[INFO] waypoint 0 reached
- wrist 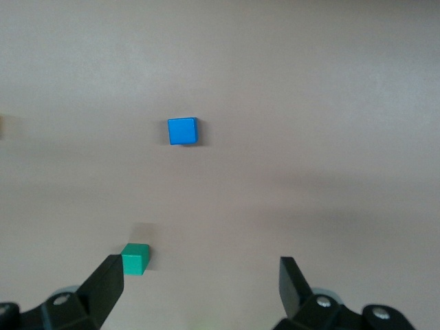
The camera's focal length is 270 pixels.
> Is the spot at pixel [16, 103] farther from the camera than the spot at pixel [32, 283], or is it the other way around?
The spot at pixel [32, 283] is further away.
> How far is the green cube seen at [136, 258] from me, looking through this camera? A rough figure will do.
Estimated at 57 centimetres.
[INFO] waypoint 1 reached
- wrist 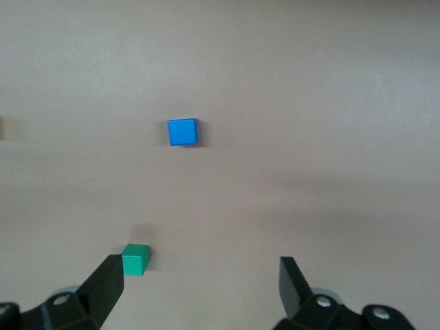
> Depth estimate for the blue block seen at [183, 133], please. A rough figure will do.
Somewhere near 51 centimetres.
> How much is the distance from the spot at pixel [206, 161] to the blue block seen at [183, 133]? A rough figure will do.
Straight line: 9 centimetres.
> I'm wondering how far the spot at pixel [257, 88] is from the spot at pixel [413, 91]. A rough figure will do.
Just about 31 centimetres.
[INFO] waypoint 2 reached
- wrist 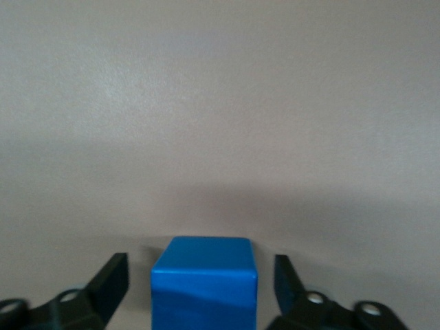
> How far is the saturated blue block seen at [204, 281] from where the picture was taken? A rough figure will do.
12 centimetres from the camera.
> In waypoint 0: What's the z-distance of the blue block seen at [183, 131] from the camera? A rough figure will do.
That's 51 centimetres.
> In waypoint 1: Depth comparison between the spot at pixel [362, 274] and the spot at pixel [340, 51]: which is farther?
The spot at pixel [362, 274], by depth.
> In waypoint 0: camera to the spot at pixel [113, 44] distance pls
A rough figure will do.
Roughly 52 centimetres.
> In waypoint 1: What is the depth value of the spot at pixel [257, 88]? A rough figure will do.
It's roughly 53 centimetres from the lens.
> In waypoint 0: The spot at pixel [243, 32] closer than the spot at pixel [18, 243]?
yep
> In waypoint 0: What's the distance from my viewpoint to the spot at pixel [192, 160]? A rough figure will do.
I'd estimate 57 centimetres.
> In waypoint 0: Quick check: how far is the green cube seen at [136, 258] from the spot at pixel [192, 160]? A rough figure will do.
It comes to 24 centimetres.
